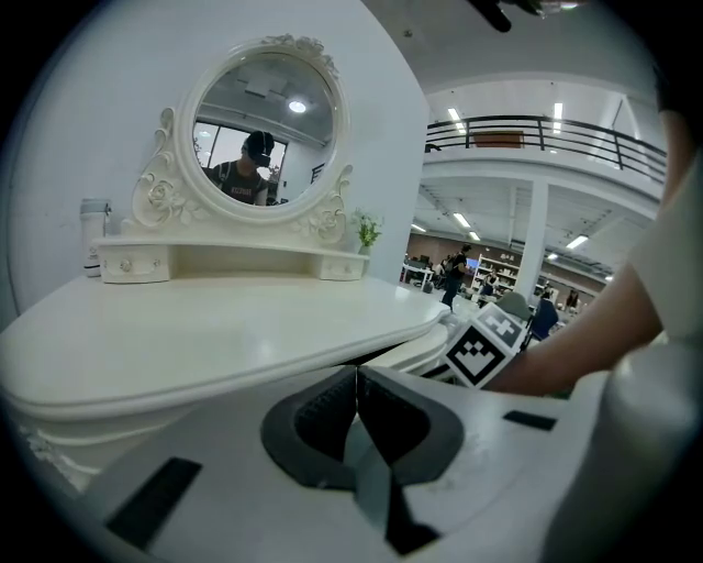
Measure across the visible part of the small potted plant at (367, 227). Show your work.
True span ≈ 16.8 cm
Edges: (367, 212), (367, 254)
Apparent span = 254 - 212 = 42 px
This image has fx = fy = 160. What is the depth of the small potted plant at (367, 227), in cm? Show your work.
Depth = focal length × true span / apparent span = 160 × 16.8 / 42 = 64.0 cm
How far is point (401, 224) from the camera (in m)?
0.92
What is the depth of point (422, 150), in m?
0.89
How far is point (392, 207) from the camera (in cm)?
81.5
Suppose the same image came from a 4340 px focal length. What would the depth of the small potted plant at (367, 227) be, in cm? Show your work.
Depth = focal length × true span / apparent span = 4340 × 16.8 / 42 = 1736.0 cm
